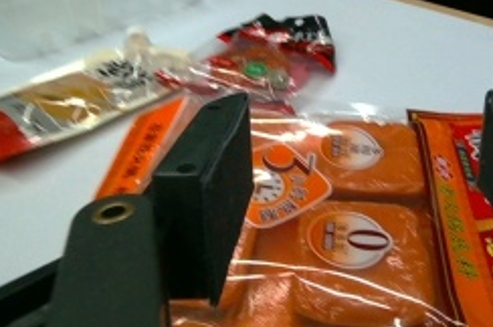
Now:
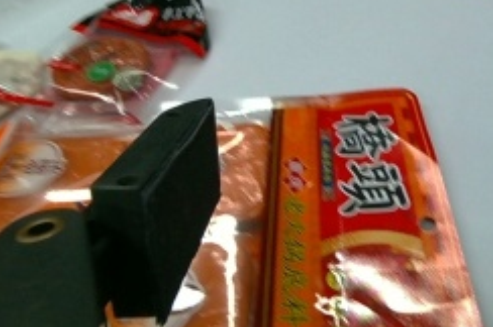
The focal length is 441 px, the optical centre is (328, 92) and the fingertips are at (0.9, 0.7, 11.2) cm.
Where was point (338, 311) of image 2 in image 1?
out of view
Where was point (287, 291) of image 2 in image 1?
[457, 252]
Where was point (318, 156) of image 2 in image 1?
[457, 157]
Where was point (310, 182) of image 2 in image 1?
[455, 175]
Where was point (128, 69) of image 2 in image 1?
[277, 71]
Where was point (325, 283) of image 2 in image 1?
[486, 252]
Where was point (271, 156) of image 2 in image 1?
[423, 151]
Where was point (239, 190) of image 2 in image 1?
[394, 173]
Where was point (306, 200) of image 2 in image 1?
[455, 188]
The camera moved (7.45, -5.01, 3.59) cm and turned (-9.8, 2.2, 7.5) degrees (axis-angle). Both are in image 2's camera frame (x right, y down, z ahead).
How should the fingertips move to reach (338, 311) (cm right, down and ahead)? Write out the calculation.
Match in image 1: out of view, so can't triangulate
Depth ≈ 17.4 cm
Right of the camera = (x - centre x) × depth / focal length = (338 - 328) × 17.4 / 441 = 0.4 cm
Down from the camera = (y - centre y) × depth / focal length = (311 - 92) × 17.4 / 441 = 8.6 cm
From the fingertips = (right, down, depth) - fingertips = (0.4, 8.6, 17.4) - (0.9, 0.7, 11.2) = (-0.5, 7.9, 6.2) cm
Between the fingers? no
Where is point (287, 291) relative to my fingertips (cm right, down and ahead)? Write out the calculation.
Match in image 1: (457, 252)
Lens distortion: small
Corrected for the turn = (457, 252) rotated by (9.8, -2.2, -7.5) degrees = (448, 154)
Parallax in x = 448 - 287 = 161 px
Pixels from centre = 448 - 328 = 120 px
Depth = (focal length × move right - pixels from centre × move ahead) / parallax = (441 × 7.45 - 120 × 3.59) / 161 = (3285.45 - 430.8) / 161 = 2854.65 / 161 = 17.7 cm
Right of the camera = (x - centre x) × depth / focal length = (287 - 328) × 17.7 / 441 = -1.6 cm
Down from the camera = (y - centre y) × depth / focal length = (291 - 92) × 17.7 / 441 = 8.0 cm
From the fingertips = (right, down, depth) - fingertips = (-1.6, 8.0, 17.7) - (0.9, 0.7, 11.2) = (-2.5, 7.3, 6.5) cm
Between the fingers? no
